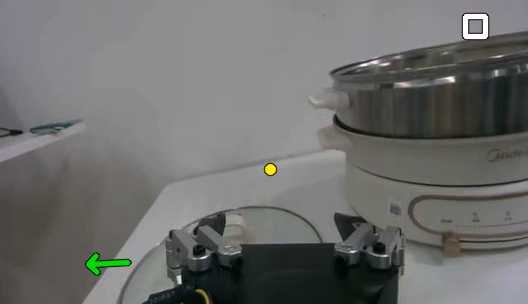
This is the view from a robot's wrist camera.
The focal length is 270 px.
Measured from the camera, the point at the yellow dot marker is 67.3 centimeters away.
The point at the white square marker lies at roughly 63.4 centimeters from the camera.
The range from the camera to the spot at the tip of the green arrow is 80.3 centimeters.
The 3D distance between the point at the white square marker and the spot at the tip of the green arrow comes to 121.5 centimeters.
